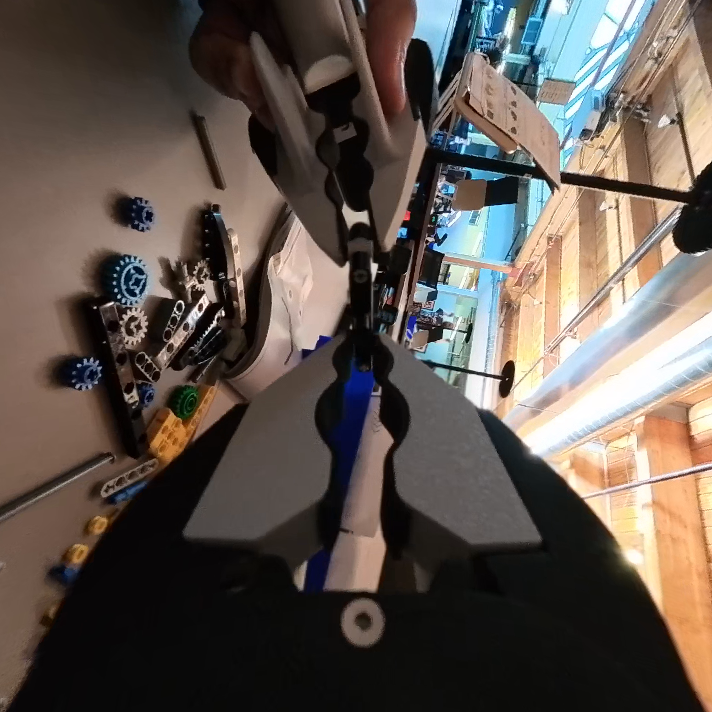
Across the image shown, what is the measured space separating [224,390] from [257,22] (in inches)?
8.23

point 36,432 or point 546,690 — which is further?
point 36,432

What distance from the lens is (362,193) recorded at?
0.264 meters

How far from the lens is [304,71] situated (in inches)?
6.44

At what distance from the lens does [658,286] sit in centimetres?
275.3

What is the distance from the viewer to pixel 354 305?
127 mm

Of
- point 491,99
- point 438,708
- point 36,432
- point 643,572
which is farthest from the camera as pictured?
point 643,572

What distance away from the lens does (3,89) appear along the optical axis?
0.112m

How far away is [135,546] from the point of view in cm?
6.3

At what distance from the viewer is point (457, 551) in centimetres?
6.3

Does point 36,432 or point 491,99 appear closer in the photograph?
point 36,432

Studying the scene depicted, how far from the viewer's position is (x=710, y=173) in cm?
148.6

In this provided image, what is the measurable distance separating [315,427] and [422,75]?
0.163 metres

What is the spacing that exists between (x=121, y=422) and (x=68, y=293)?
0.221 feet

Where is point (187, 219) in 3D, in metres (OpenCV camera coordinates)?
(-0.091, -0.073, 0.203)

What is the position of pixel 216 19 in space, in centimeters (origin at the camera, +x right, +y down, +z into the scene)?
(-5.5, -13.3, 15.3)

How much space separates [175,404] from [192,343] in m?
0.037

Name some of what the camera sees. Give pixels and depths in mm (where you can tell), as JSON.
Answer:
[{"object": "white bag", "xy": [291, 289]}, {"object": "green gear", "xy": [184, 401], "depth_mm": 221}, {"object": "black beam", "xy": [360, 289], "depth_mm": 123}]
